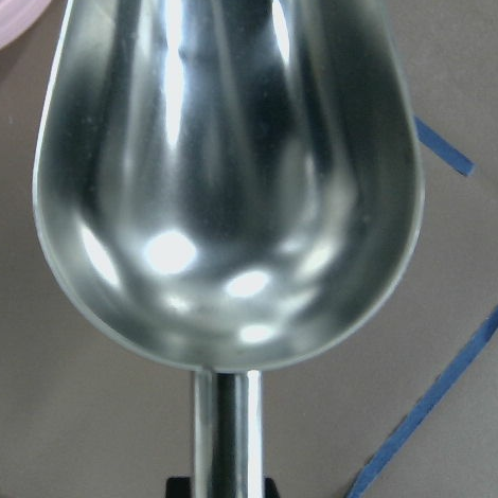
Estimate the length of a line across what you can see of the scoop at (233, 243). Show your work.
Physical size ≈ 10.4 cm
Edges: (41, 243), (413, 243)
Size in pixels = 413 − 41 = 372 px
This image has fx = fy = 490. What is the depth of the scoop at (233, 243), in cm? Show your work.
Distance = focal length × physical size ÷ size in pixels = 490 × 10.4 ÷ 372 = 13.7 cm
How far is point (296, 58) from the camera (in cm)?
13.3
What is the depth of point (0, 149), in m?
0.306
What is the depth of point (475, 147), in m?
0.305
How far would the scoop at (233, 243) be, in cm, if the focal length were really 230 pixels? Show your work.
Distance = focal length × physical size ÷ size in pixels = 230 × 10.4 ÷ 372 = 6.4 cm
